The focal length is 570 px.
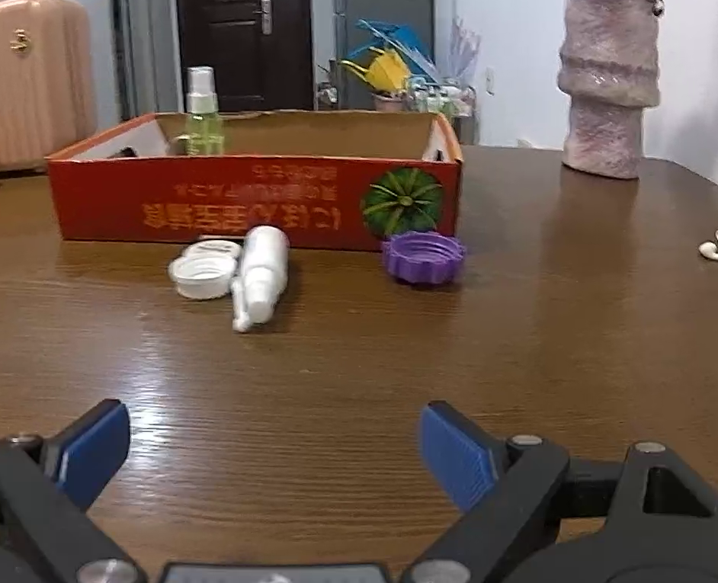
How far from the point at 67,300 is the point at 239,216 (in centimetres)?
14.1

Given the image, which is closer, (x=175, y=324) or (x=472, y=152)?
(x=175, y=324)

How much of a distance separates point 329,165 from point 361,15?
2.88 meters

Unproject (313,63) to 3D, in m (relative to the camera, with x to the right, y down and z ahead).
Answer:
(-0.353, -1.964, 4.624)

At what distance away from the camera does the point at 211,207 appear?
41.0 centimetres

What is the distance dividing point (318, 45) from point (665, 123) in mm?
4250

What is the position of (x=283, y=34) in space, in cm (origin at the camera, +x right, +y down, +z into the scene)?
(-59.5, -220.1, 449.2)

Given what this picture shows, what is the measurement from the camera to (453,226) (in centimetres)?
40.5

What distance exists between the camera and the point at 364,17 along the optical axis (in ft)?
9.49

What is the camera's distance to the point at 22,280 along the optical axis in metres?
0.37

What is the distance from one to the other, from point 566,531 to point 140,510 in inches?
6.33

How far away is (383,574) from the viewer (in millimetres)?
63

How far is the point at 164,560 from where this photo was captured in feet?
0.57

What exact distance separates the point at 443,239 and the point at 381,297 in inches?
2.58

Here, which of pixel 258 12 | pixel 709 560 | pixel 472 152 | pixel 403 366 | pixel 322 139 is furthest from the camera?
pixel 258 12

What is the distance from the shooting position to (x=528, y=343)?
0.31 meters

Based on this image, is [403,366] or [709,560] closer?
[709,560]

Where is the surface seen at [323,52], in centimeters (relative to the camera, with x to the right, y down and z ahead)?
(-26.2, -205.2, 458.0)

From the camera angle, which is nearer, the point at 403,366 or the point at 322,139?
the point at 403,366

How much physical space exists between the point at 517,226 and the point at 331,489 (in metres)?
0.34

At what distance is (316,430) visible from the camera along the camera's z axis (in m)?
0.24

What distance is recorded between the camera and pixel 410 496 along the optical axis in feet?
0.69

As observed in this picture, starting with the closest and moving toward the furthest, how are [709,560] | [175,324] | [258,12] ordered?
1. [709,560]
2. [175,324]
3. [258,12]
